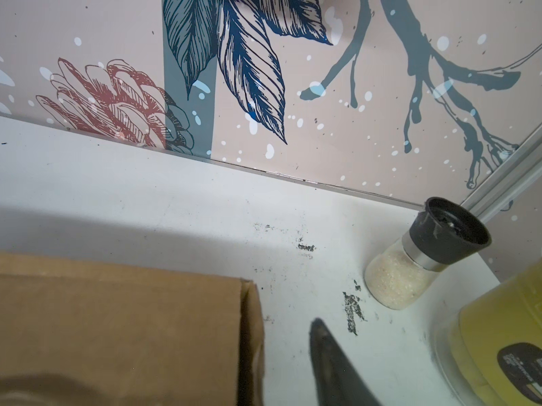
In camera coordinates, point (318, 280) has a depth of twelve inches.
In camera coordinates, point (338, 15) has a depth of thirteen inches.
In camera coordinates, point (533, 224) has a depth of sixteen inches.
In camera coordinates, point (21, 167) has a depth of twelve inches.
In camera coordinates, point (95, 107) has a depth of sixteen inches.
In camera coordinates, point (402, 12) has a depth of thirteen inches.
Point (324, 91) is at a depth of fifteen inches.
